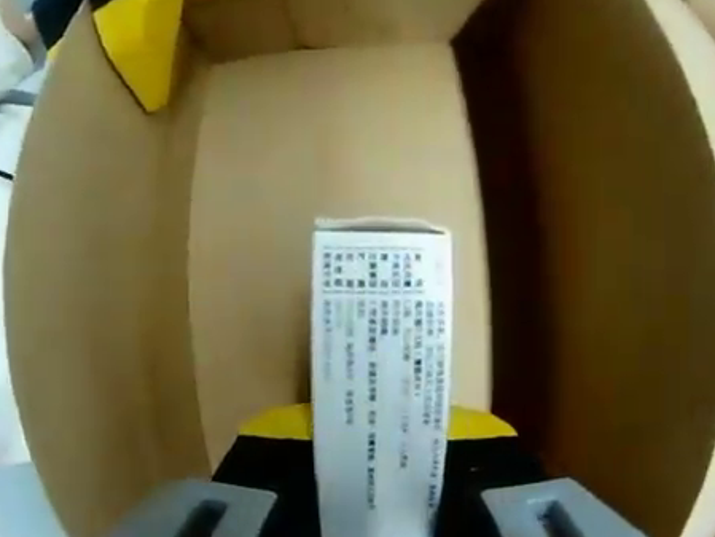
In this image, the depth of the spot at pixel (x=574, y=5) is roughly 64 mm.
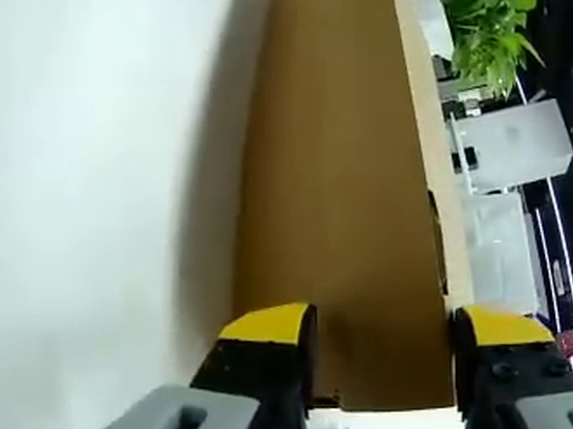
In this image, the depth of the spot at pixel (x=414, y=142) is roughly 131 mm.
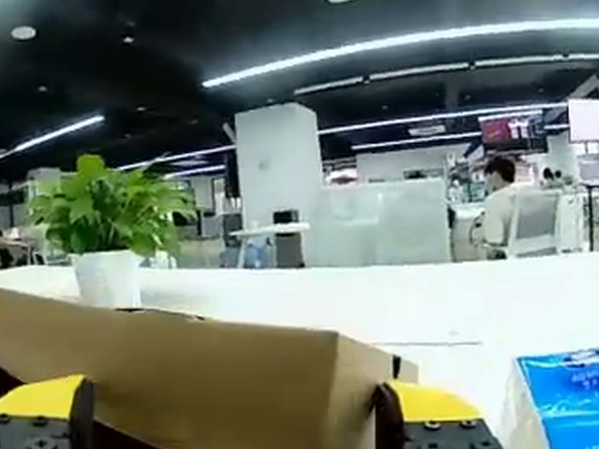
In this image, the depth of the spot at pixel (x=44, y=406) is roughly 57 mm.
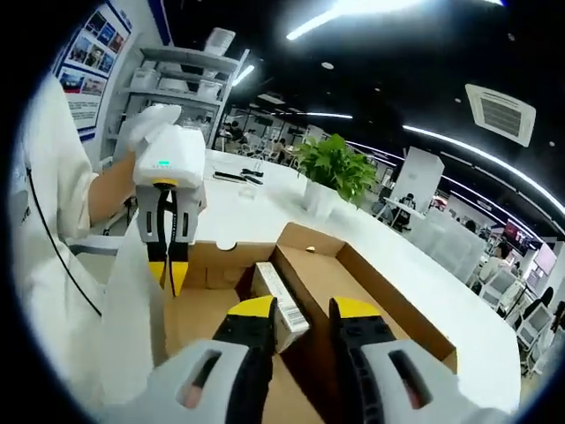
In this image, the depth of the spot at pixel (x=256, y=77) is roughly 3492 mm.
